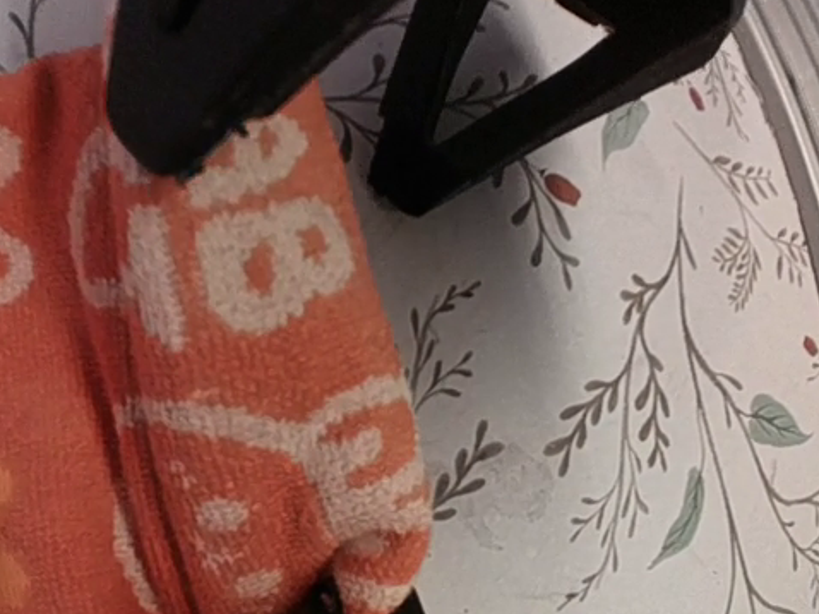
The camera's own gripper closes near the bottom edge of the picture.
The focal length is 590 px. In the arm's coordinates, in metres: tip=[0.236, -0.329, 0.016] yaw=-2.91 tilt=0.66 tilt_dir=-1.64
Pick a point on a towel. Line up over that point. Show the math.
Towel: at (117, 415)
Where the gripper would land: (363, 608)
Gap right in the picture ≈ -0.041 m
Gap up in the picture ≈ 0.033 m
Picture right, in the arm's axes = (cos(yaw), sin(yaw)) = (cos(-2.91), sin(-2.91)) = (-0.973, -0.230)
Picture up, in the arm's axes = (-sin(yaw), cos(yaw)) = (0.230, -0.973)
Move = gap right * picture right + gap up * picture up = -0.041 * (-0.973, -0.230) + 0.033 * (0.230, -0.973) = (0.047, -0.023) m
Target = tip + move = (0.236, -0.329) + (0.047, -0.023) = (0.283, -0.352) m
Length of the move = sqrt(0.047^2 + (-0.023)^2) = 0.052 m
Lined up to begin with (within 0.02 m)? 0.052 >= 0.02, so no
